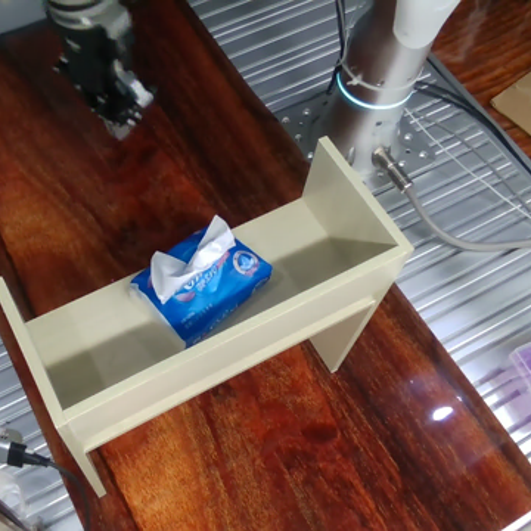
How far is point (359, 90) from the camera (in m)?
1.059
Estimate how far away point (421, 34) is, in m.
0.944
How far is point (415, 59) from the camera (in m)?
0.994
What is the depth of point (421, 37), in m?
0.952
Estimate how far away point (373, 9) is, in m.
0.948
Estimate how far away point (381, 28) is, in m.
0.953
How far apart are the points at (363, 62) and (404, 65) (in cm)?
6.0
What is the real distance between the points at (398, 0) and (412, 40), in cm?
8.1
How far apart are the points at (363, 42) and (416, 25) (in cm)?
9.2
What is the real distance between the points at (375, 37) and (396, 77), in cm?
7.6
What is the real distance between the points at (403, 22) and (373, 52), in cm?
8.0
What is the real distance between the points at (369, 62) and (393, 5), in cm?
11.6
